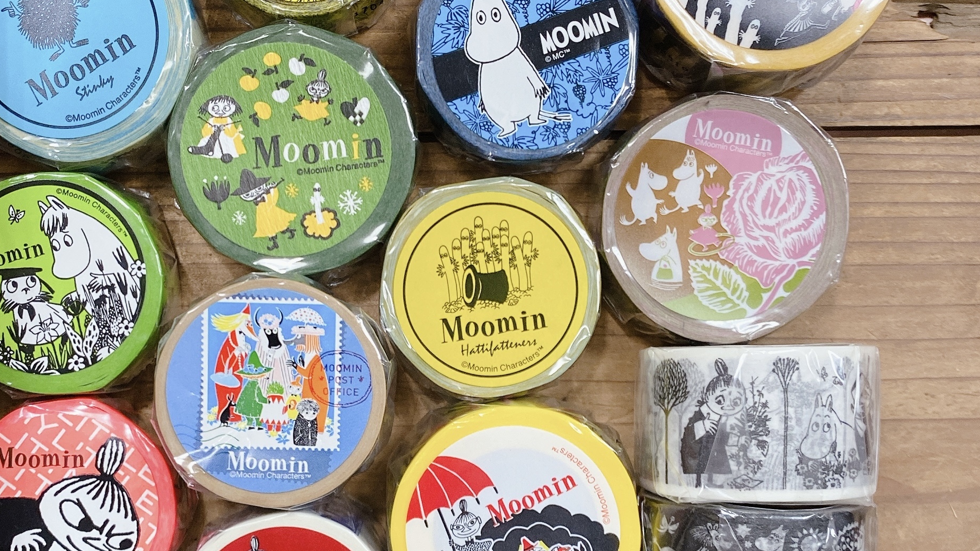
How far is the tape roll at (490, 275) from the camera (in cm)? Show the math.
Edges: (381, 289), (601, 289)
Physical span ≈ 5.2 cm
Span in the image = 601 − 381 = 220 px
Focal length ≈ 1140 px
Depth = focal length × physical span / span in the image = 1140 × 5.2 / 220 = 26.9 cm
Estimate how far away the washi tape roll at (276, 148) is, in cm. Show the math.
Edges: (292, 22), (292, 273)
Physical span ≈ 5.9 cm
Span in the image = 273 − 22 = 251 px
Depth = focal length × physical span / span in the image = 1140 × 5.9 / 251 = 26.8 cm
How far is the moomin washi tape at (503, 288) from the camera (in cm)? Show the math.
Edges: (491, 178), (491, 399)
Physical span ≈ 5.2 cm
Span in the image = 399 − 178 = 221 px
Depth = focal length × physical span / span in the image = 1140 × 5.2 / 221 = 26.8 cm
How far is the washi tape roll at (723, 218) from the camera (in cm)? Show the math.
Edges: (598, 218), (848, 218)
Physical span ≈ 5.8 cm
Span in the image = 848 − 598 = 250 px
Depth = focal length × physical span / span in the image = 1140 × 5.8 / 250 = 26.4 cm
